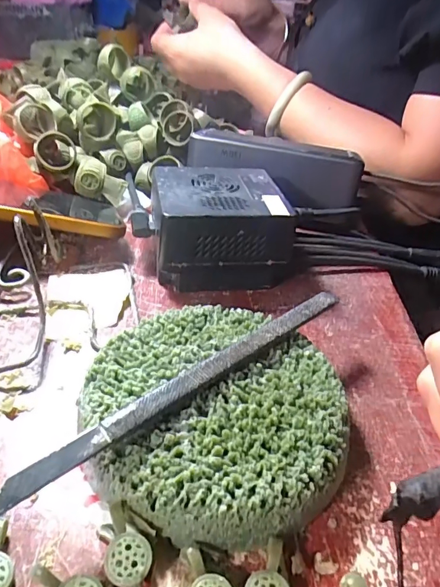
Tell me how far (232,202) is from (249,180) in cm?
3.7

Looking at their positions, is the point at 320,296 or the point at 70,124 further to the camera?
the point at 70,124

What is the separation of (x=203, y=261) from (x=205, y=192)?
44 mm

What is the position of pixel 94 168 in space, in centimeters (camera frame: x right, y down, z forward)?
(-8.9, -8.9, 31.2)

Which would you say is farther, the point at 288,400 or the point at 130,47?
the point at 130,47

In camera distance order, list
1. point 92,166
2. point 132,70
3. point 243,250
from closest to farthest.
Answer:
point 243,250 → point 92,166 → point 132,70

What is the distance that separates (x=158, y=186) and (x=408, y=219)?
0.253m

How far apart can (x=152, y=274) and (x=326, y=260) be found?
0.116 m

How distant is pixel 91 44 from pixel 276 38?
0.820ft

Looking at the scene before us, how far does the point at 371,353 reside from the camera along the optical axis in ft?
0.755

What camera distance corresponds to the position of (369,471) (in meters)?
0.172

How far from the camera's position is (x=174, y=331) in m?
0.191

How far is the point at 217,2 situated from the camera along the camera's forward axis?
47.0cm

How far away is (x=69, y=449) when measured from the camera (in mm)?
134

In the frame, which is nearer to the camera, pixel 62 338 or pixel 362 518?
pixel 362 518

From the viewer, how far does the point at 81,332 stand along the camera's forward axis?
0.217 metres

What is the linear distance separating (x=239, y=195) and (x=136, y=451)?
0.164 meters

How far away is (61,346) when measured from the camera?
0.212m

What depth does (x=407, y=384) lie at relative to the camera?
213mm

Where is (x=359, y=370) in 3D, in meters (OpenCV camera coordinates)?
(0.070, 0.038, 0.219)

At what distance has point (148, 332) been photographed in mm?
192

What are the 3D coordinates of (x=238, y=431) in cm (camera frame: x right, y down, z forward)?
(0.7, 4.8, 15.4)

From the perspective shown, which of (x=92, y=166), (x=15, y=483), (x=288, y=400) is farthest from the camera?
(x=92, y=166)
